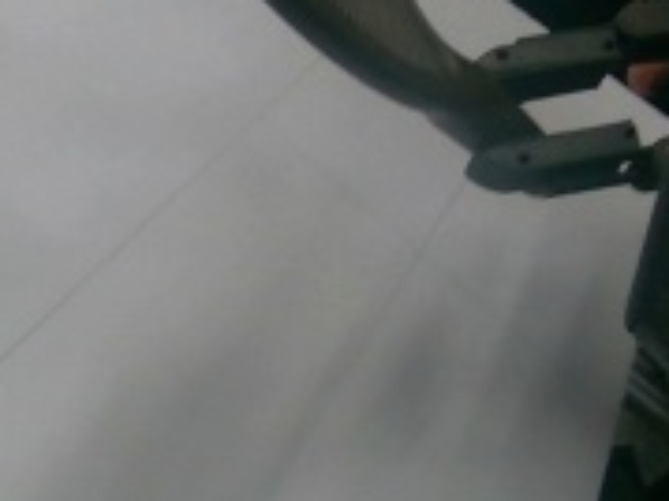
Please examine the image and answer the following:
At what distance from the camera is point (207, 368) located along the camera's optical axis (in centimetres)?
27.5

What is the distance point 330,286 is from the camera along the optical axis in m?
0.327

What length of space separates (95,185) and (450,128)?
141 millimetres

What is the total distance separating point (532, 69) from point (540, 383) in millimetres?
168

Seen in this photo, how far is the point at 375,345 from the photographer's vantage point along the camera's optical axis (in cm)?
32.2

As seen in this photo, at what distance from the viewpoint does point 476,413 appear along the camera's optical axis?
0.331 m

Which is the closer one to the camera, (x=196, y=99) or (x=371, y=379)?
(x=371, y=379)

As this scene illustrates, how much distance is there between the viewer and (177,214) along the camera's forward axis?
0.305 metres

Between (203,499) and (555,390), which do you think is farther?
(555,390)

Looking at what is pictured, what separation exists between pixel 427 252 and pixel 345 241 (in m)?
0.043

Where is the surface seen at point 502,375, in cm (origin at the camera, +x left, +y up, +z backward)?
(-6.6, -5.1, -35.0)

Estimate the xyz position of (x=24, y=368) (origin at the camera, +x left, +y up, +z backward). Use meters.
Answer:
(0.096, -0.037, -0.239)

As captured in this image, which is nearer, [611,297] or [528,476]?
[528,476]

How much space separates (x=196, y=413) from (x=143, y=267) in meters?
0.056

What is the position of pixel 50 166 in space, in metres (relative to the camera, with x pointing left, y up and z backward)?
(0.104, 0.031, -0.285)

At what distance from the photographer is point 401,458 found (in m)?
0.299

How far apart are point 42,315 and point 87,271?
0.082 ft

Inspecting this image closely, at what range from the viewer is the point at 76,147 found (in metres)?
0.296

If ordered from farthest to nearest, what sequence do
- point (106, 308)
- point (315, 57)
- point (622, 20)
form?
point (315, 57) > point (106, 308) > point (622, 20)

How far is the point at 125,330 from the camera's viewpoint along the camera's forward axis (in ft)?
0.869

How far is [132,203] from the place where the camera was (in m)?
0.296

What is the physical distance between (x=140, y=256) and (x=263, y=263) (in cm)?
5.1

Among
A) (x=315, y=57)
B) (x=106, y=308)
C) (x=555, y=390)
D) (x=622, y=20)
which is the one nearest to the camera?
(x=622, y=20)
